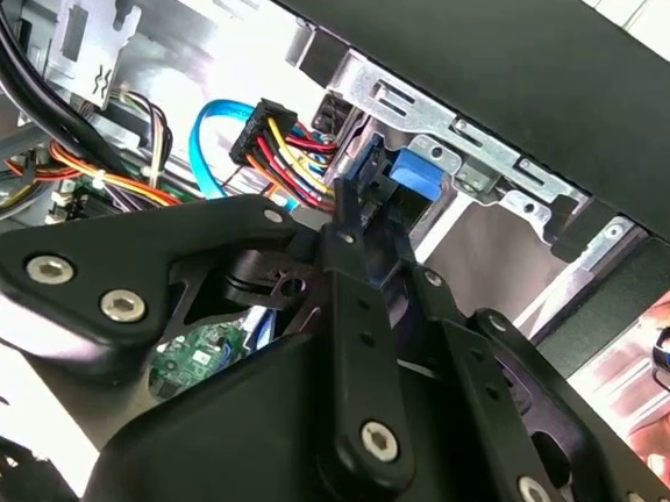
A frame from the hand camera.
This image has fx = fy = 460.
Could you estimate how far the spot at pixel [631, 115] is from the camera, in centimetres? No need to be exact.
12cm
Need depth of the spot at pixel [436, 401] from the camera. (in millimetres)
87mm
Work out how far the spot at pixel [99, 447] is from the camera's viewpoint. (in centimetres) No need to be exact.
6cm
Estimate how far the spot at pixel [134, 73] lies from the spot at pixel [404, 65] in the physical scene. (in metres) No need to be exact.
0.24m
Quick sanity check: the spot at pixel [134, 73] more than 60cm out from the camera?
No
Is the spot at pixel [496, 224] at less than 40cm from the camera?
Yes
